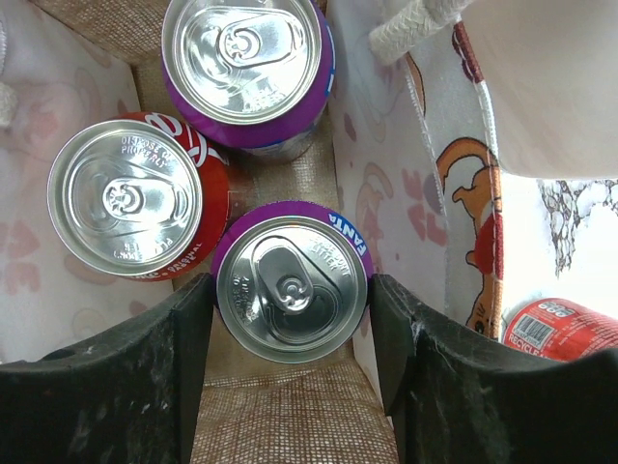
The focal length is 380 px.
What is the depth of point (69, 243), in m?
0.13
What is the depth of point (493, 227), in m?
0.10
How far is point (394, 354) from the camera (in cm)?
11.2
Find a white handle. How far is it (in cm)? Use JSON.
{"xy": [421, 18], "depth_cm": 10.0}
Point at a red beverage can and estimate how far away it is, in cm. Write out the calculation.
Position in the image: (145, 197)
Endpoints: (70, 140), (210, 252)
Size in pixels = sqrt((210 - 70)**2 + (252 - 140)**2) = 179 px
True size ~ 6.0 cm
Depth = focal length * true size / size in pixels = 380 * 6.0 / 179 = 12.7 cm
